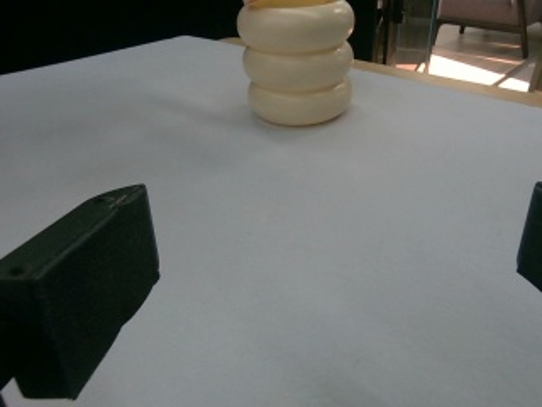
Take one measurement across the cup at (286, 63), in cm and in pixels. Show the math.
Real size: about 9.9 cm
Edges: (243, 63), (353, 63)
Size in pixels = 353 - 243 = 110 px
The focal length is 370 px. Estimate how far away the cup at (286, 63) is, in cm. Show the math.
Distance = focal length * real size / size in pixels = 370 * 9.9 / 110 = 33.3 cm
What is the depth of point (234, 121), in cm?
36.0
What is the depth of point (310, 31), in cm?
29.4
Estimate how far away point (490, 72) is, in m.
2.698
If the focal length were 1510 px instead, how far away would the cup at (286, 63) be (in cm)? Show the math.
Distance = focal length * real size / size in pixels = 1510 * 9.9 / 110 = 135.9 cm
